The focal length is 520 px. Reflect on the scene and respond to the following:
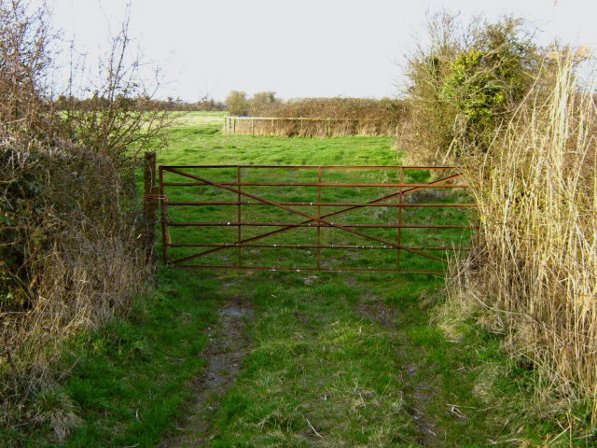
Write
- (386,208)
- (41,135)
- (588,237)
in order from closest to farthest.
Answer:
(588,237)
(41,135)
(386,208)

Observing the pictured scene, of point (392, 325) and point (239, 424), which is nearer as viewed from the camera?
point (239, 424)

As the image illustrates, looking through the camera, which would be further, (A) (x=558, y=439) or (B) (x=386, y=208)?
(B) (x=386, y=208)

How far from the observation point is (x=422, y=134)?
1595 centimetres

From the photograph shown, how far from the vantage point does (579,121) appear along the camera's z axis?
4.64 metres

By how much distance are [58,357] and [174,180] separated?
1036 cm

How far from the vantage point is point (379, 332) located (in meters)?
6.09

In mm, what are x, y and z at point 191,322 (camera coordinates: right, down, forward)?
(-1311, 1208, 6355)

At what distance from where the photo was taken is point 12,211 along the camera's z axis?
460 centimetres

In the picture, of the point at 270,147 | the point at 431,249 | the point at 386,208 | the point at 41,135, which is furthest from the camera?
the point at 270,147

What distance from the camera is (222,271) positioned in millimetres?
8430

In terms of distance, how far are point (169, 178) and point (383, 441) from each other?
11.8 metres

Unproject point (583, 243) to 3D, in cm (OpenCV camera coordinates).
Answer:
(247, 17, 448)

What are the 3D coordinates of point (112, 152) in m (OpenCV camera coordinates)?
(-2.60, -1.00, 7.23)

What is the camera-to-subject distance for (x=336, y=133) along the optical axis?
85.2ft

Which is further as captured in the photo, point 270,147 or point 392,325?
point 270,147

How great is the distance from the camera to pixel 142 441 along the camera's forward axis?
401cm

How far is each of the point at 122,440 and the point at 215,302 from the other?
322 cm

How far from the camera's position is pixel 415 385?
5.03m

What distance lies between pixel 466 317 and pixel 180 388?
3.24 meters

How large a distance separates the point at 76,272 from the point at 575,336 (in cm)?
457

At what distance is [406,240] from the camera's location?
989cm

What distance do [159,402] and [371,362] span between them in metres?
2.09
